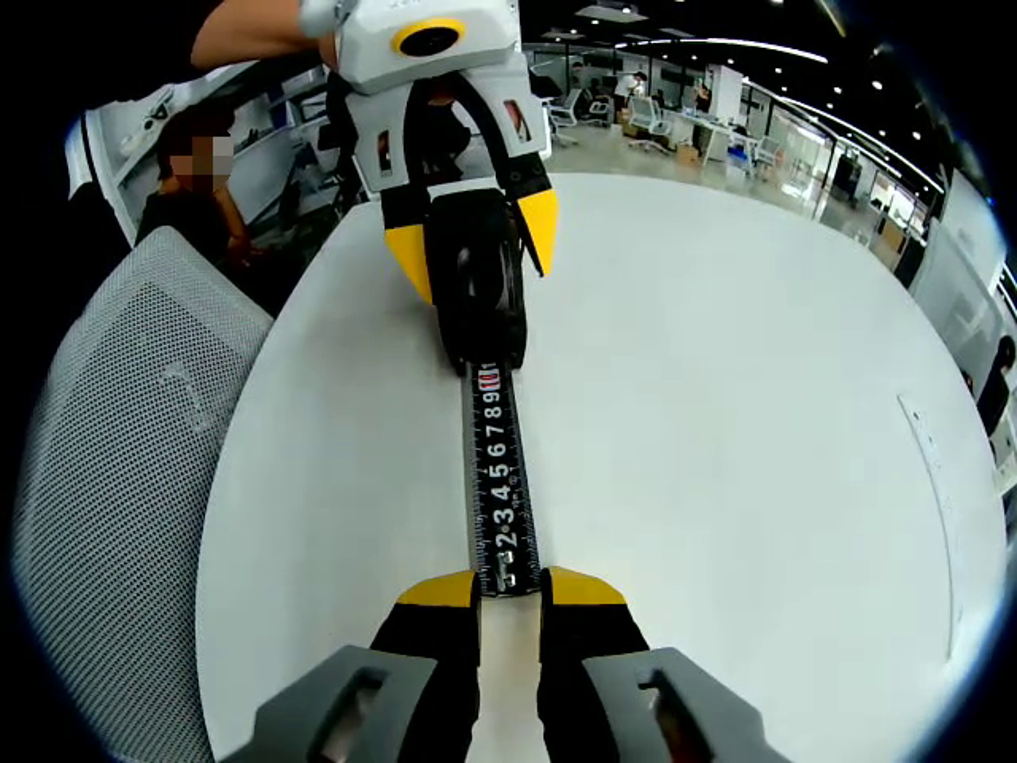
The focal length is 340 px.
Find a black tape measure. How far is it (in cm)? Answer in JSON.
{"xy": [506, 560], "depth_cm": 11.7}
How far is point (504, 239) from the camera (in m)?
0.149
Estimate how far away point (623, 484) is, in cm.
14.1
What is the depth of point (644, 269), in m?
0.228
